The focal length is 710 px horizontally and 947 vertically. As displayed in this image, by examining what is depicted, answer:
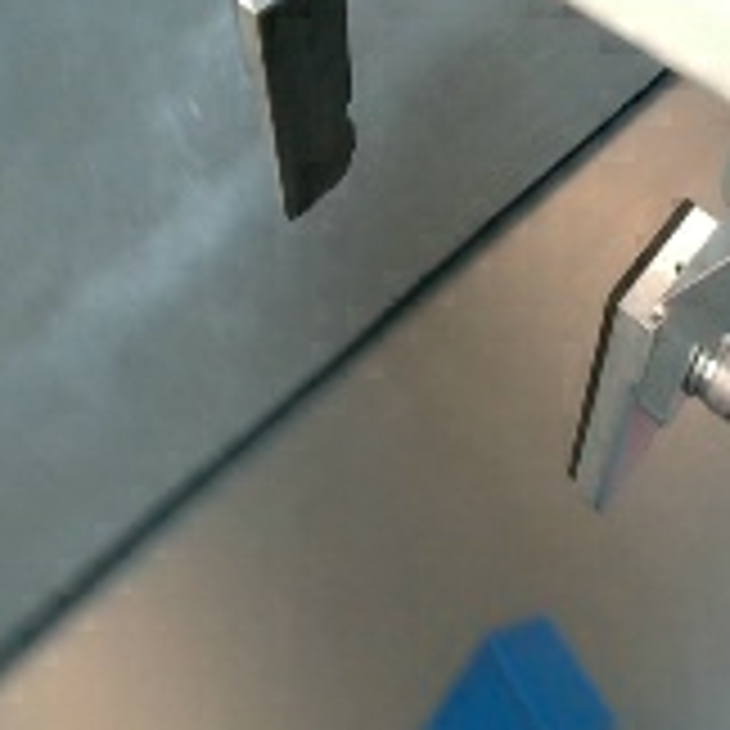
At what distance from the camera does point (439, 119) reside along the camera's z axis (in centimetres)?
34.4

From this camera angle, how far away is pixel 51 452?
0.32m

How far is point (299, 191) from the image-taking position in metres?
0.17

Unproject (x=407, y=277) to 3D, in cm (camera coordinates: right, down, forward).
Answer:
(2.1, -3.1, 34.4)

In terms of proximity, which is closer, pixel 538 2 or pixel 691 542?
pixel 691 542

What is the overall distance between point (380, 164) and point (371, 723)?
0.625 ft

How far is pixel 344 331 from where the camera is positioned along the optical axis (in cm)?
33.9

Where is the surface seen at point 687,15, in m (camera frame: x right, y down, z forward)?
(0.029, -0.023, 0.062)

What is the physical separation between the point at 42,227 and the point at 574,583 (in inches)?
9.91

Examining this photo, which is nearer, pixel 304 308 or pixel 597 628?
pixel 597 628

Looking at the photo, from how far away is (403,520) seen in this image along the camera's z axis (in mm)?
301

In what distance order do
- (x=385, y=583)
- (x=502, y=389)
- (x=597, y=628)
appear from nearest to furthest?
(x=597, y=628) → (x=385, y=583) → (x=502, y=389)

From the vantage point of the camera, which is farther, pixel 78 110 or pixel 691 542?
pixel 78 110

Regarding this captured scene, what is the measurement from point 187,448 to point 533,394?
15.9 centimetres

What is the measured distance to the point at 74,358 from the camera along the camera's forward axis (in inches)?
12.57

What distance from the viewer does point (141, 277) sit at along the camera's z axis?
0.32m

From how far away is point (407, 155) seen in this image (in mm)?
342

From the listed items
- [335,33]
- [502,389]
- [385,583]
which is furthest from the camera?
[502,389]

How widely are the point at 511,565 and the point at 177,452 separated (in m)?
0.16

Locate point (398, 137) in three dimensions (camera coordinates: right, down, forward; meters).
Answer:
(0.017, -0.080, 0.341)

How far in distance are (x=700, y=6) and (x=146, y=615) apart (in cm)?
30.3

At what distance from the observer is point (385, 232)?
0.34m

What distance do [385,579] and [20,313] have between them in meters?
0.18
